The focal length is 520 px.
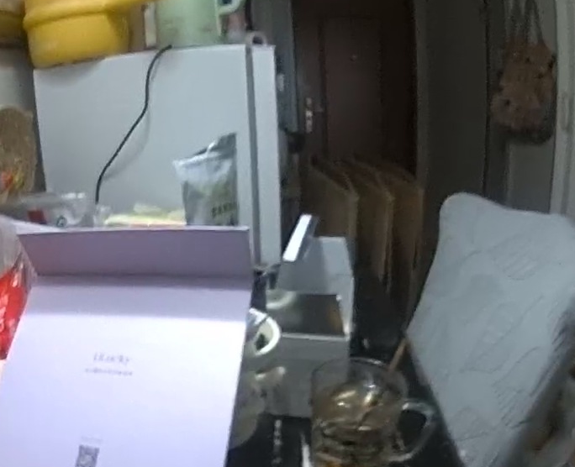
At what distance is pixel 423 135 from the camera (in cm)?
380.3

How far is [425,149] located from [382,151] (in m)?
0.328

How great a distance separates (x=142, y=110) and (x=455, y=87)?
2.784m

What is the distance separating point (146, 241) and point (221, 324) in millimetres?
98

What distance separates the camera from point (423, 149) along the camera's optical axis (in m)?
3.838

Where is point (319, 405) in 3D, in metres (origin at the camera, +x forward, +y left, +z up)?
(0.435, -0.030, -0.148)

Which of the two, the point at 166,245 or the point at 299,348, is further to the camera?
the point at 299,348

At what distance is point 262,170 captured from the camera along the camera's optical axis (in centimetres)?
105.8

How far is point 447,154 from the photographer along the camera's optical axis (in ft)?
11.455

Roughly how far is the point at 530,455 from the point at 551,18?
1645mm

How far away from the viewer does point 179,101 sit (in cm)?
101.4

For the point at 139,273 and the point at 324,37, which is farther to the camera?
the point at 324,37

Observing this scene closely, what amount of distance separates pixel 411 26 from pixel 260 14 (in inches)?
44.29

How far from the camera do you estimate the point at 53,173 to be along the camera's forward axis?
3.445 ft

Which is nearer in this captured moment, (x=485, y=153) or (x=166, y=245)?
(x=166, y=245)

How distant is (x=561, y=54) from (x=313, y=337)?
167.6cm

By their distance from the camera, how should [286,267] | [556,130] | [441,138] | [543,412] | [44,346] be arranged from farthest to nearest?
1. [441,138]
2. [556,130]
3. [543,412]
4. [286,267]
5. [44,346]

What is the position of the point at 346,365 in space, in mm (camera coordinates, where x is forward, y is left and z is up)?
(467, -56, -120)

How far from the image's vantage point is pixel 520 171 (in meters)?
2.229

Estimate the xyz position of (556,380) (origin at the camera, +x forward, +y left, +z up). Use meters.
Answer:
(0.558, -0.336, -0.158)

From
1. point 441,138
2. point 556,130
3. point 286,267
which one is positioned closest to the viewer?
point 286,267

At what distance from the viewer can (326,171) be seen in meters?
1.485

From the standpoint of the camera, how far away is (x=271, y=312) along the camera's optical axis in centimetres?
53.5
